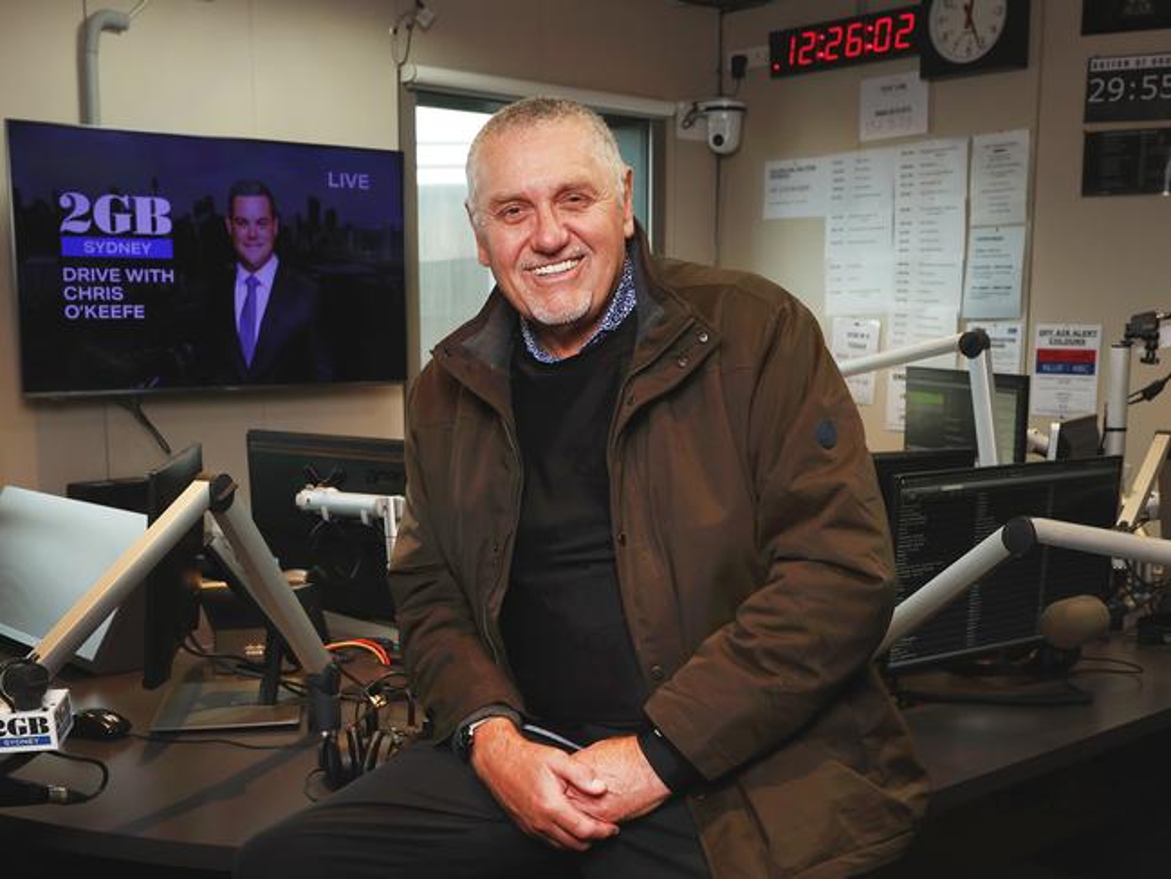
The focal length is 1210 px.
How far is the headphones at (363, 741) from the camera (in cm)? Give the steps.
Opposite edges: (316, 769), (393, 699)
True size across the view ≈ 14.2 cm
Apparent size = √((393 - 316)² + (769 - 699)²) = 104 px
Distance from the camera = focal length × true size / apparent size = 1210 × 14.2 / 104 = 165.2 cm
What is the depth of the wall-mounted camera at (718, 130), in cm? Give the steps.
Opposite edges: (721, 97), (721, 156)
True size across the view ≈ 25.3 cm
Apparent size = 156 - 97 = 59 px
Distance from the camera = focal length × true size / apparent size = 1210 × 25.3 / 59 = 518.9 cm
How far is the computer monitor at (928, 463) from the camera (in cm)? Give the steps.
Opposite edges: (873, 462), (974, 462)
True size across the view ≈ 19.0 cm
Apparent size = 974 - 873 = 101 px
Distance from the camera = focal length × true size / apparent size = 1210 × 19.0 / 101 = 227.6 cm
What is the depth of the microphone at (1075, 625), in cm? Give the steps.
Opposite edges: (1040, 622), (1110, 622)
True size across the view ≈ 9.9 cm
Apparent size = 1110 - 1040 = 70 px
Distance from the camera = focal length × true size / apparent size = 1210 × 9.9 / 70 = 171.1 cm
